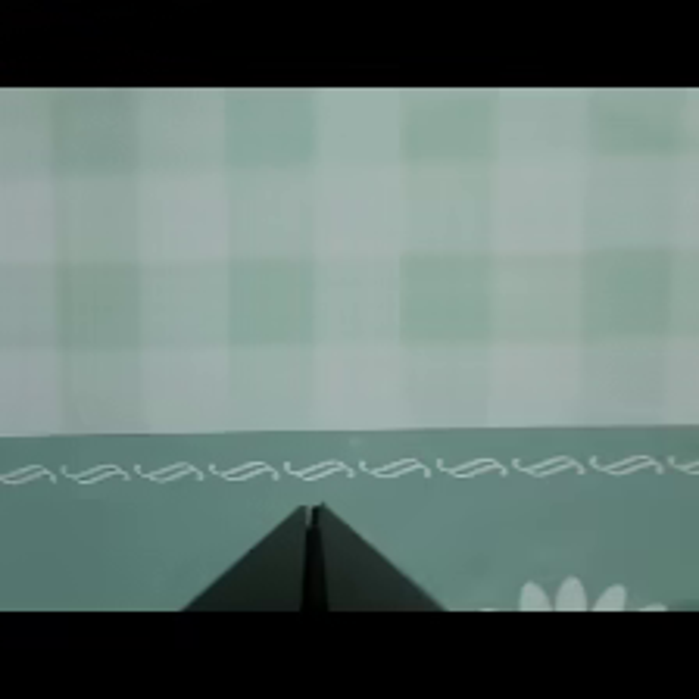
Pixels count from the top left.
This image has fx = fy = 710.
Along the camera's viewing axis, the spot at [376, 291] is 0.339 metres out.
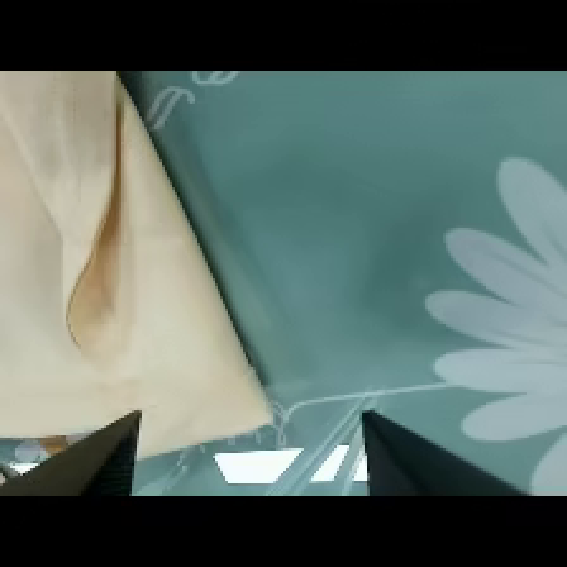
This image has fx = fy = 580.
Along the camera's viewing axis, the spot at [355, 287] is 0.193 metres out.
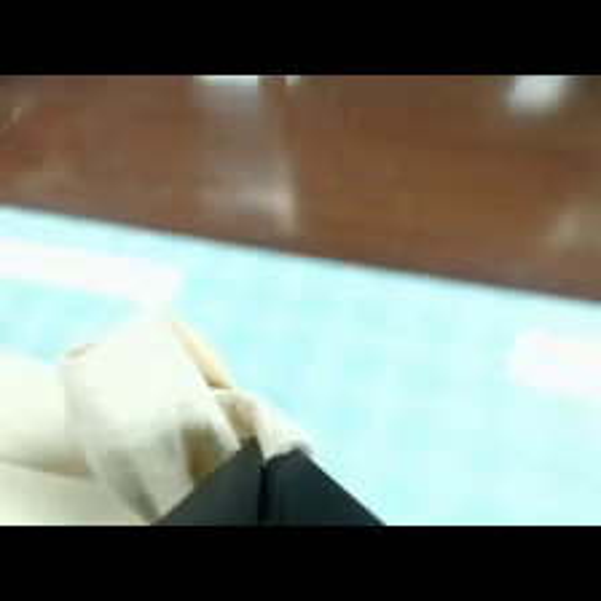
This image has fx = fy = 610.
Along the camera's viewing axis, the spot at [562, 425] is 0.682 metres out.
